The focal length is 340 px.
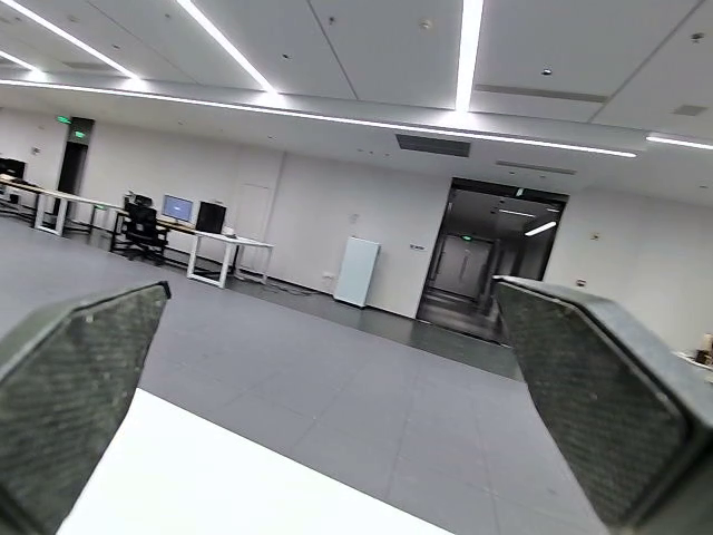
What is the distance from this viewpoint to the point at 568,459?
6.8 centimetres

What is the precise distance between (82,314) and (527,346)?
3.70 inches

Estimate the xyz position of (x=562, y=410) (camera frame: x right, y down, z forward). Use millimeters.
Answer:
(44, 28, 70)

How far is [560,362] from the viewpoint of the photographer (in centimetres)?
6.9

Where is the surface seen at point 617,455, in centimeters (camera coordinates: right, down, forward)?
(4.5, 3.0, 5.7)

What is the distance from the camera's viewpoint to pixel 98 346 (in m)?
0.067

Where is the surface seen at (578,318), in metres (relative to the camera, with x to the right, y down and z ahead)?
(0.043, 0.008, 0.063)

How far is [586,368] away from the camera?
0.063 m

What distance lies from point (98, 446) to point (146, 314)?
30mm

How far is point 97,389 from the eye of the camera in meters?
0.067

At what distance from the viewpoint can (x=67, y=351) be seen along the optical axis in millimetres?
59

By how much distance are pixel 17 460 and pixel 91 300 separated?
29 mm

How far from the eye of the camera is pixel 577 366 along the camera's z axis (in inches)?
2.56

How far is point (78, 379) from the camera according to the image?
0.062 meters

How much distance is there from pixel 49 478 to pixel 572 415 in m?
0.094

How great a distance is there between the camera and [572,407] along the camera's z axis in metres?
0.067

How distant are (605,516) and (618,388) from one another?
0.024m
